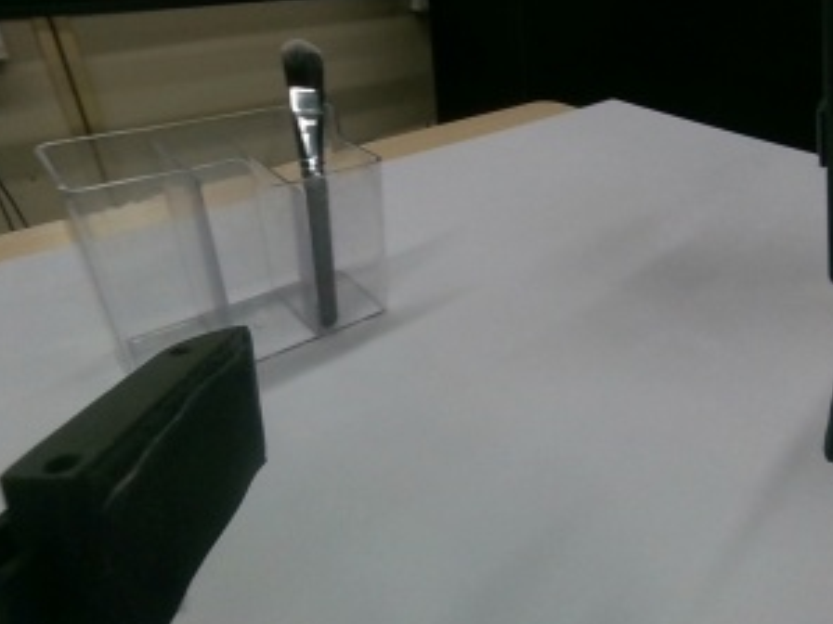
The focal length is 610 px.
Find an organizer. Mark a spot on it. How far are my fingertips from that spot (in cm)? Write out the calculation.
Where the fingertips would meet: at (534, 349), depth ≈ 11.4 cm
Organizer: at (185, 190), depth ≈ 22.9 cm
Forward = object depth - fingertip depth = 22.9 - 11.4 = 11.5 cm
Right of the fingertips ≈ -12.3 cm
Down from the fingertips ≈ -5.3 cm
Straight-line distance = sqrt(forward^2 + right^2 + down^2) = sqrt(11.5^2 + (-12.3)^2 + (-5.3)^2) = 17.7 cm
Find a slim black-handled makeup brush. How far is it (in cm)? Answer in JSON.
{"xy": [299, 51], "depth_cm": 29.5}
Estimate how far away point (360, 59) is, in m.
1.714
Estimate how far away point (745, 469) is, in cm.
24.6
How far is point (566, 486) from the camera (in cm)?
23.5
